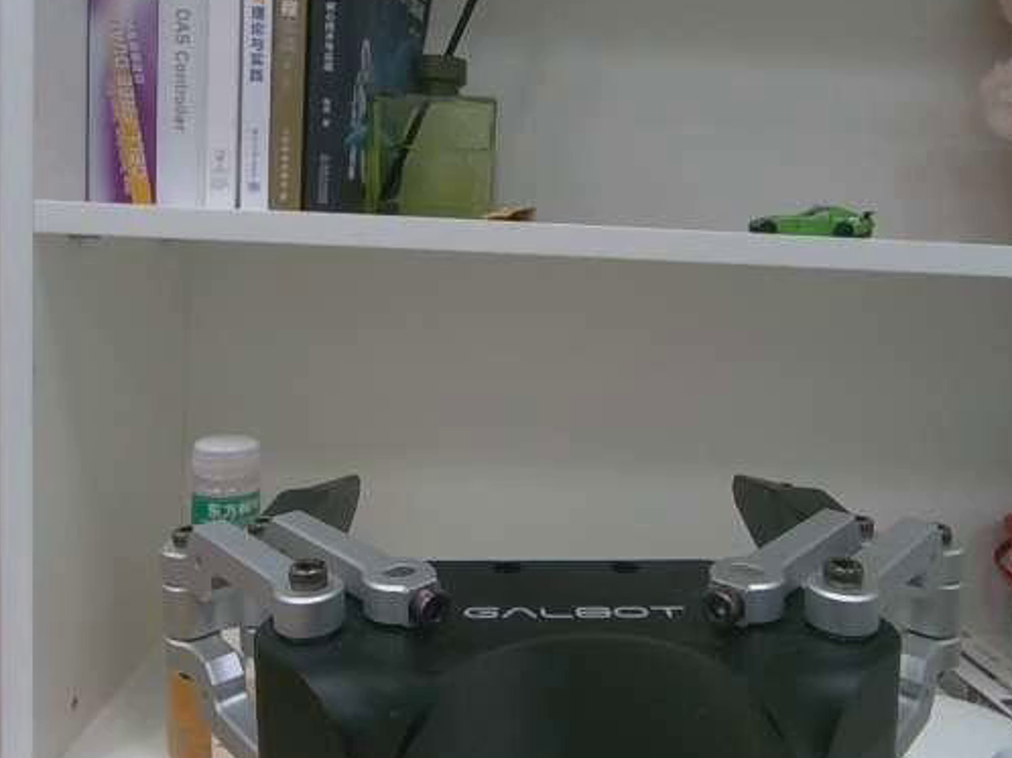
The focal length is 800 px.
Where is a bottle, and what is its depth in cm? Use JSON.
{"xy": [429, 165], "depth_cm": 55.9}
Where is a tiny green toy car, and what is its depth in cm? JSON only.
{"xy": [821, 220], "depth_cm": 53.5}
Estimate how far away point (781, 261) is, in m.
0.410
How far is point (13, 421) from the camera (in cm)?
44.5
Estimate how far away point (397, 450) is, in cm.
70.0
